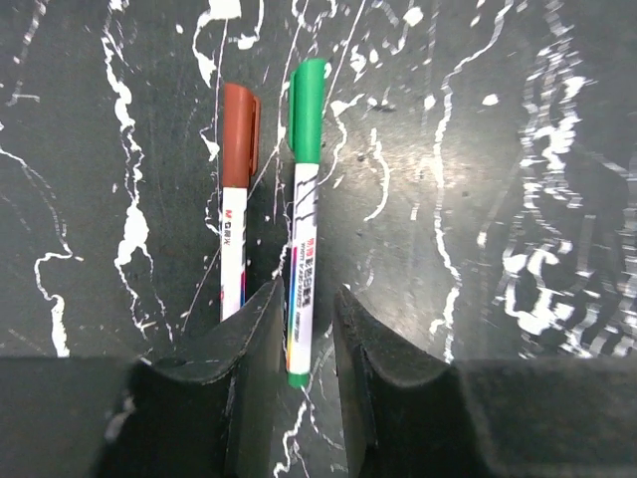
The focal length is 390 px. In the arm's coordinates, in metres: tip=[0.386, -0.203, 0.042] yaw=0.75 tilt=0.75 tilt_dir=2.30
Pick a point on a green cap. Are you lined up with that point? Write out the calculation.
Green cap: at (304, 124)
Going straight down, the gripper lands at: (306, 279)
Offset right in the image ≈ -0.001 m
Offset up in the image ≈ 0.065 m
Image right, in the arm's axes = (cos(yaw), sin(yaw)) = (cos(0.75), sin(0.75)) = (0.732, 0.682)
Image up, in the arm's axes = (-sin(yaw), cos(yaw)) = (-0.682, 0.732)
Move = offset right · image right + offset up · image up = -0.001 · (0.732, 0.682) + 0.065 · (-0.682, 0.732) = (-0.045, 0.047) m
New position = tip + move = (0.386, -0.203) + (-0.045, 0.047) = (0.341, -0.156) m
Length of the move = √((-0.045)² + 0.047²) = 0.065 m
Lined up (within 0.02 m)? 0.065 ≥ 0.02, so no
